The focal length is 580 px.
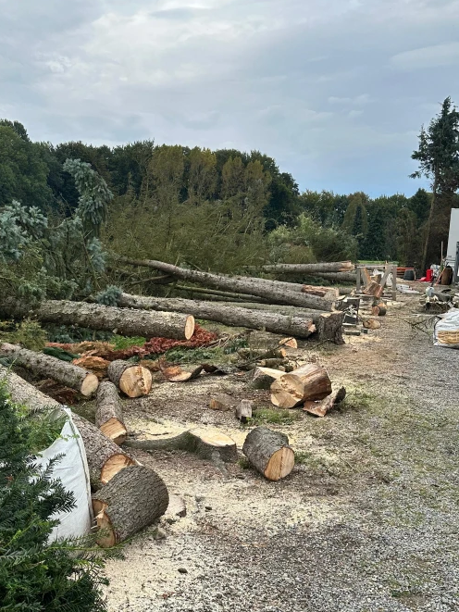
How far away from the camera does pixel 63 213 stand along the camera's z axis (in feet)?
46.4

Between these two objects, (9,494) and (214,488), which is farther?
(214,488)

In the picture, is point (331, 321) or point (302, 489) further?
point (331, 321)

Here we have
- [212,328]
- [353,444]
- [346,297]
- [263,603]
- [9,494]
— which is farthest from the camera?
[346,297]

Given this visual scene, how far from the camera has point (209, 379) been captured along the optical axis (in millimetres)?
8758

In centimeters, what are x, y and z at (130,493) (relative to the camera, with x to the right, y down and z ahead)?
(-71, 135, 413)

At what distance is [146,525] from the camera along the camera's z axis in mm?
4196

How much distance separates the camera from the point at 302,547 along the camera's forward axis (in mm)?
4133

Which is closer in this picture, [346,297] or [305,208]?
[346,297]

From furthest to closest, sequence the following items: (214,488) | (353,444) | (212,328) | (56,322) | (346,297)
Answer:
(346,297) > (212,328) > (56,322) > (353,444) > (214,488)

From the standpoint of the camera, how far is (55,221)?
1229cm

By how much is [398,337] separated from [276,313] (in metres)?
2.96

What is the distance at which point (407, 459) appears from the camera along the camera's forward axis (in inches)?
232

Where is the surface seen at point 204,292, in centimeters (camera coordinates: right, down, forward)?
(-68, -35, 1541)

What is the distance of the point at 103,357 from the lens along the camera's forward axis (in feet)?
30.8

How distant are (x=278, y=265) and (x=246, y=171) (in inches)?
892

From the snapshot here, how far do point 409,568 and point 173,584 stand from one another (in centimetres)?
161

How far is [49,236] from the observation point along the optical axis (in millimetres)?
11450

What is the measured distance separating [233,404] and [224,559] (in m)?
3.67

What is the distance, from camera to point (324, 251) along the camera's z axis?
93.6 feet

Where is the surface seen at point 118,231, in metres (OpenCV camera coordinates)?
(-2.90, -1.93, 15.32)

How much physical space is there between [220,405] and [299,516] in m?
2.91

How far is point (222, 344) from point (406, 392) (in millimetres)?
3377
